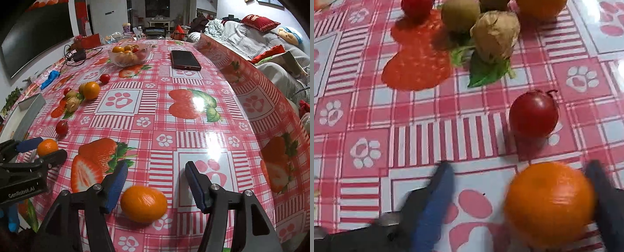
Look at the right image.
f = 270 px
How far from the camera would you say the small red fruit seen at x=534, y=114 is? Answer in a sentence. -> In camera coordinates, the small red fruit seen at x=534, y=114 has a depth of 11.6 cm.
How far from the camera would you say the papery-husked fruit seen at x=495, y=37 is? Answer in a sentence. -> In camera coordinates, the papery-husked fruit seen at x=495, y=37 has a depth of 13.6 cm.
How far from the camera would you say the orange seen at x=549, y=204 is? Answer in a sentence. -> In camera coordinates, the orange seen at x=549, y=204 has a depth of 8.6 cm.
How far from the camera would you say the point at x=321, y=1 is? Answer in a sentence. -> In camera coordinates, the point at x=321, y=1 has a depth of 22.8 cm.
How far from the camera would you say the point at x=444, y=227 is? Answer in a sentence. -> In camera coordinates, the point at x=444, y=227 has a depth of 11.7 cm.
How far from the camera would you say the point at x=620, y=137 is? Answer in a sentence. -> In camera coordinates, the point at x=620, y=137 has a depth of 12.1 cm.
